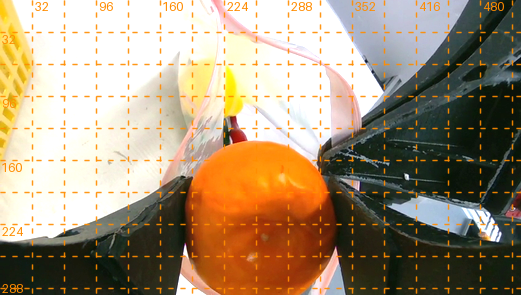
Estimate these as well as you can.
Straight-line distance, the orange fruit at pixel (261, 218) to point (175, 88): 13.0 inches.
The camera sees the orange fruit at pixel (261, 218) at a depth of 4.3 inches.
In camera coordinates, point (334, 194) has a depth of 5.1 inches.
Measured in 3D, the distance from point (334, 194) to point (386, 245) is 2.2 inches.
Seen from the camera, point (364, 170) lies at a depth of 5.6 inches.
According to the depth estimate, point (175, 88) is 15.4 inches from the camera.
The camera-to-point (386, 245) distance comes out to 2.9 inches.
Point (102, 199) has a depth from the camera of 13.1 inches.
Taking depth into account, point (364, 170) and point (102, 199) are 12.7 inches apart.
